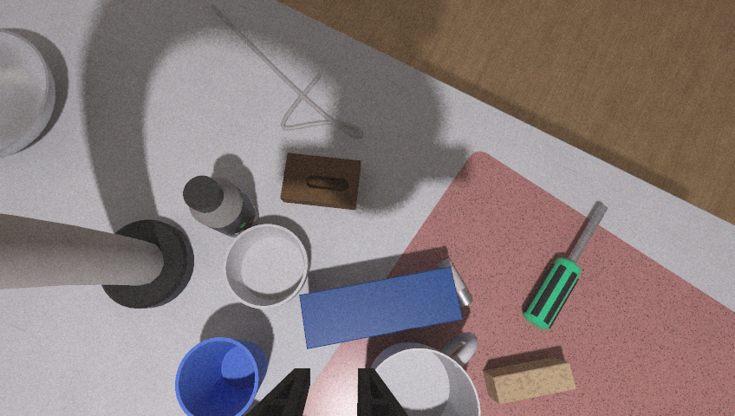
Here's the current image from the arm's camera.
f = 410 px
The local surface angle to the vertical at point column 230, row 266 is 6 deg.
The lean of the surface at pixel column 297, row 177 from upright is 90 deg.
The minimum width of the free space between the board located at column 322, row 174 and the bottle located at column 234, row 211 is 0.03 m.
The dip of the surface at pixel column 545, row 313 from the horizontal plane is 8 deg.
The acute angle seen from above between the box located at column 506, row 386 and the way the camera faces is 79 deg.
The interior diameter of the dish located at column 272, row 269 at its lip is 0.08 m.
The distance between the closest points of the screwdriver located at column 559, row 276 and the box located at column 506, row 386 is 0.03 m.
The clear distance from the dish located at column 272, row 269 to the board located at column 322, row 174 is 0.03 m.
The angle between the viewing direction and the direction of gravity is 13 deg.
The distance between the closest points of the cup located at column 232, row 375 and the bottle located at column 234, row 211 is 0.10 m.
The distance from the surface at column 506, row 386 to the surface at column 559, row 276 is 0.12 m.
